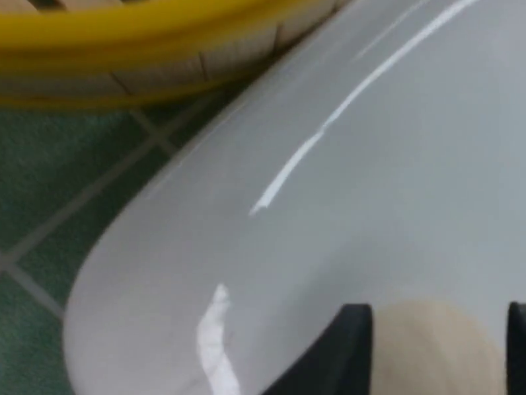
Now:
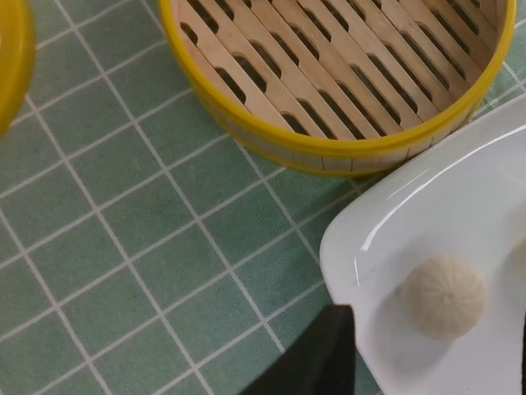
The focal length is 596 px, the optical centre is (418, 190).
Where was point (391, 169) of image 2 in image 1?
[242, 79]
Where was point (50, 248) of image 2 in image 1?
out of view
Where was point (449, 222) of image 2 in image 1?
[397, 194]
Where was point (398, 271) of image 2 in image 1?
[293, 328]
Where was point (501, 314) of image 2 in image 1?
hidden
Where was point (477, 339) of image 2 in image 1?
out of view
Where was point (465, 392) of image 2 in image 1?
out of view
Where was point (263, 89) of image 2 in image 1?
out of view
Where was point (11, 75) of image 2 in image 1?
out of view
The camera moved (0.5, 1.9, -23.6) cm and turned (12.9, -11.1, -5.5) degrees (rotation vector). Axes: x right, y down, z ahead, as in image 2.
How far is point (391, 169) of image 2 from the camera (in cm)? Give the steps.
In image 1: (242, 79)
Lens distortion: small
With the camera's turn undone = (242, 79) rotated by (-12.9, 11.1, 5.5) degrees = (369, 206)
Disparity in y = 206 - 169 = 37 px
Pixels from centre = 206 - 190 = 16 px
Depth = (focal length * move down - pixels from centre * move ahead) / disparity = (596 * 1.9 - 16 * (-23.6)) / 37 = (1132.4 - (-377.6)) / 37 = 1510 / 37 = 40.8 cm
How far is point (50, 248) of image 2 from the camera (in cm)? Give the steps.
In image 1: out of view, so can't triangulate
Estimated depth ~ 37.9 cm
